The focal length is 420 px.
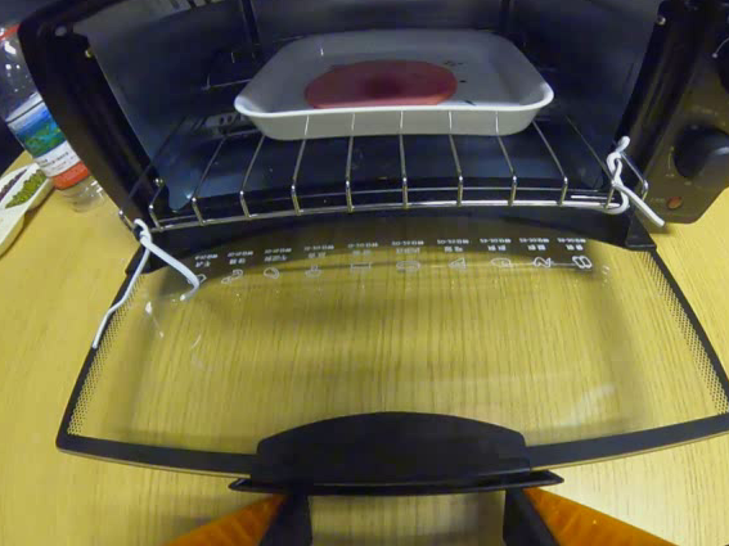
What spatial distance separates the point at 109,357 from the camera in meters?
0.197

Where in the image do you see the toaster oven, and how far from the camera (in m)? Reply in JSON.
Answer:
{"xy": [703, 104], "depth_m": 0.133}

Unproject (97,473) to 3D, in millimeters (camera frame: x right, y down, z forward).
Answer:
(-141, 109, 160)

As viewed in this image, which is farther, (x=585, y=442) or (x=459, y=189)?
(x=459, y=189)

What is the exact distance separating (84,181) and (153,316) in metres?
0.177

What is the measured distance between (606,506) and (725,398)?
99mm

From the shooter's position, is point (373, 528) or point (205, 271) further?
point (205, 271)

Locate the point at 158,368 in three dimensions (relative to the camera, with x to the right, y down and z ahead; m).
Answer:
(-0.106, 0.051, 0.192)

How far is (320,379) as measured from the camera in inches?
7.19

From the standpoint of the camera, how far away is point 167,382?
0.186m

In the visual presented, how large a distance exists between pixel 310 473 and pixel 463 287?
13.2cm

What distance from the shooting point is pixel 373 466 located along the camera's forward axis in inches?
4.88

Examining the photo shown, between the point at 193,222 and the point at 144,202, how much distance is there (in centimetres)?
3.4

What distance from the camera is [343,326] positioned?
7.93 inches

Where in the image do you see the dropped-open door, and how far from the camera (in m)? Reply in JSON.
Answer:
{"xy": [403, 350], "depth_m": 0.191}

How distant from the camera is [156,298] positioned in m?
0.223

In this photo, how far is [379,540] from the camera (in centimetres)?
13.3

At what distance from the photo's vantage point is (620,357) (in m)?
0.179

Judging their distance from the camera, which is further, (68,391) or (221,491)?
(68,391)
